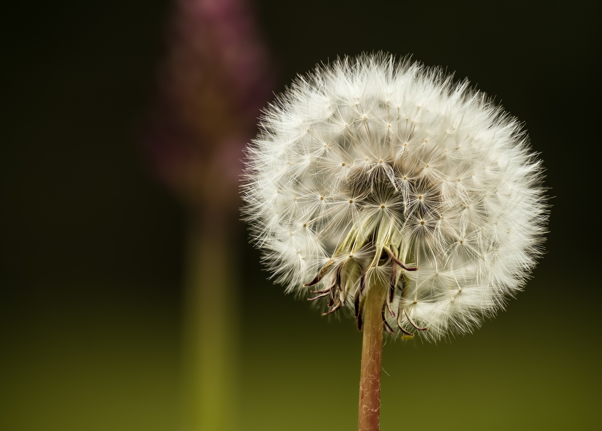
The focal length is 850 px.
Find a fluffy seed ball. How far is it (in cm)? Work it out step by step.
Location: (395, 194)
Edge pixels: (261, 134), (538, 255)
Apparent size = √((538 − 261)² + (255 − 134)²) = 302 px
True size ≈ 4.4 cm
Depth = focal length × true size ÷ apparent size = 850 × 4.4 ÷ 302 = 12.4 cm
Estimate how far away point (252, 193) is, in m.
0.13
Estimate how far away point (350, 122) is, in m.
0.13
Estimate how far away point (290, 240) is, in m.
0.13
